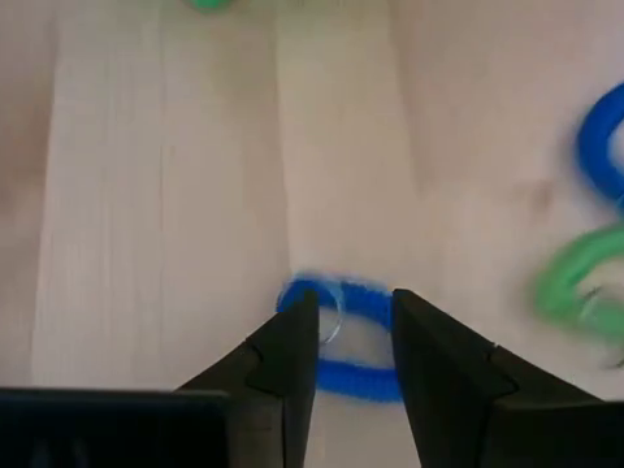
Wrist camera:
**Can you tell how far pixel column 464, row 164 is from the camera, in inches? Just the number.**
6.0

**I want to know how far pixel column 525, row 98 is from the camera. (Unit: inches) Just the number.**
6.3

**How far away from the viewer does pixel column 607, row 154 sit, in inches? Just the number.**
5.7

**depth of pixel column 300, row 272
(Unit: inches) Just the number.**
5.7

**Depth to pixel column 468, row 345, please. (Unit: inches) Just the number.**
2.9

